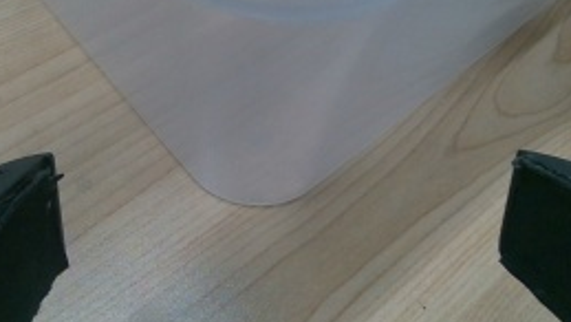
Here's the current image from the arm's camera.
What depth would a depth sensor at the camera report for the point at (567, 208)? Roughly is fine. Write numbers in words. eight centimetres
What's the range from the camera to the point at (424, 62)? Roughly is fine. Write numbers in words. sixteen centimetres
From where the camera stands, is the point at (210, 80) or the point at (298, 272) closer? the point at (210, 80)
